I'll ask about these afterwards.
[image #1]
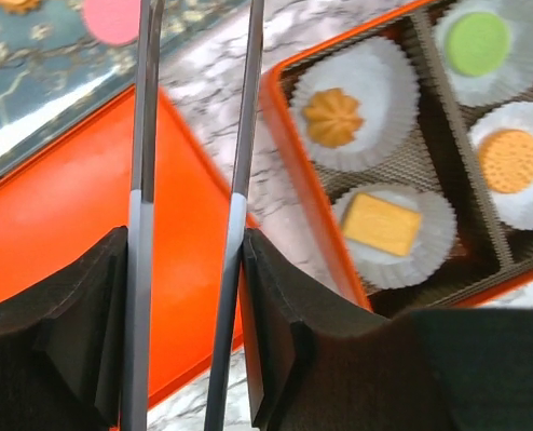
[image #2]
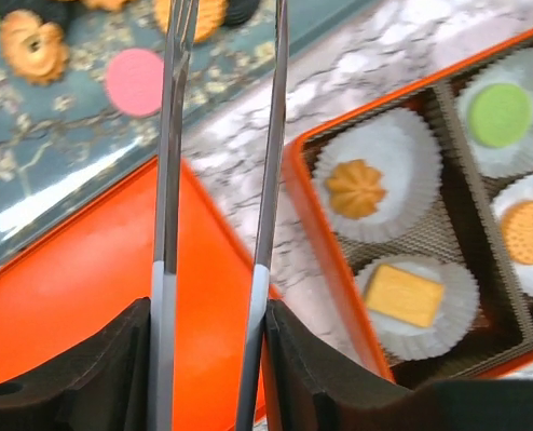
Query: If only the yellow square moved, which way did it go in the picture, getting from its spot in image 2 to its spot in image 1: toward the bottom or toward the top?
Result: toward the top
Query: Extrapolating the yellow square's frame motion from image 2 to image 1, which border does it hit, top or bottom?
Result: top
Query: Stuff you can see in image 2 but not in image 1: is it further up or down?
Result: up
